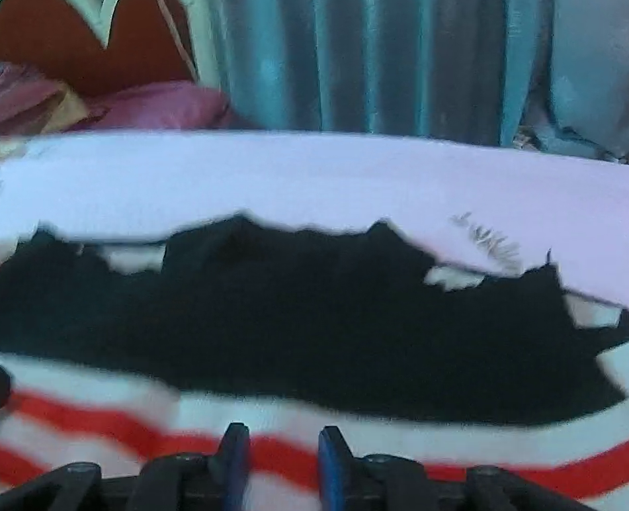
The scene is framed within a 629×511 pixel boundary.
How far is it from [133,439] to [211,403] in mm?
36

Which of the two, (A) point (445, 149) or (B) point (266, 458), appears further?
(A) point (445, 149)

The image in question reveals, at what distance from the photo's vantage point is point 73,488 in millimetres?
74

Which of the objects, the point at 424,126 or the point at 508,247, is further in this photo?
the point at 424,126

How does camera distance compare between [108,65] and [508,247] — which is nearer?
[508,247]

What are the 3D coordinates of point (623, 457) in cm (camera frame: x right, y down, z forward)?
(12.2, 7.3, 15.3)

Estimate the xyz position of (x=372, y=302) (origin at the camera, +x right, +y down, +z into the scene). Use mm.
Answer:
(29, 23, 247)

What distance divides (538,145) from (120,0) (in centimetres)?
137.4

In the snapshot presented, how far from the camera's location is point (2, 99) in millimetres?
1225

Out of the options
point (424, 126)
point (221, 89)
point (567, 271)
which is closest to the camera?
point (567, 271)

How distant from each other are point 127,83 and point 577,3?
4.692 feet

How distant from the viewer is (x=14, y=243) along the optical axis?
1.020 ft

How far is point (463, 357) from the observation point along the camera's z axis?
0.209 m

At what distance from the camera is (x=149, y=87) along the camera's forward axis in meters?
1.562

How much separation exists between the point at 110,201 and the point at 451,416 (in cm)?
30.3

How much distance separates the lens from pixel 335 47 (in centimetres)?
130.8

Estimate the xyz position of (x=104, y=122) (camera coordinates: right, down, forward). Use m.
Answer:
(-0.669, -0.449, 1.462)

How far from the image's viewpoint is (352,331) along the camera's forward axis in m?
0.232

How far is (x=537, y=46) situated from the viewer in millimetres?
1099

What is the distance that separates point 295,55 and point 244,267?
122.9cm

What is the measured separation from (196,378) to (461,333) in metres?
0.123

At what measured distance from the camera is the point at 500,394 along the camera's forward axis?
18.9 cm

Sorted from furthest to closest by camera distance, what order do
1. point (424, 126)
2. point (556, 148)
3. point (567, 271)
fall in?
point (424, 126) > point (556, 148) > point (567, 271)
